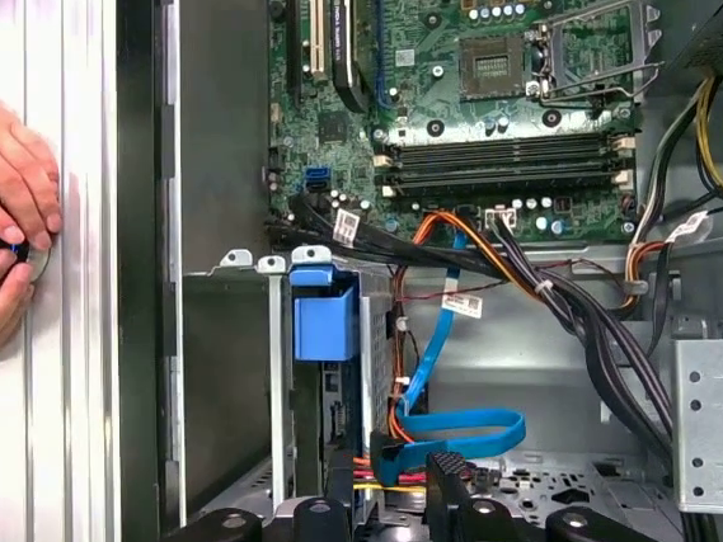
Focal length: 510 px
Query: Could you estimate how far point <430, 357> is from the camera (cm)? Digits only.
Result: 29.0
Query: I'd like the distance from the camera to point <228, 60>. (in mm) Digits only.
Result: 297
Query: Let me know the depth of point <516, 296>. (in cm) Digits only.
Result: 34.7
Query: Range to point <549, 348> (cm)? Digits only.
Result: 34.2
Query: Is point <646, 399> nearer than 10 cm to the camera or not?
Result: nope
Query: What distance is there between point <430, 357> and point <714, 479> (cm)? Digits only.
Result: 14.6
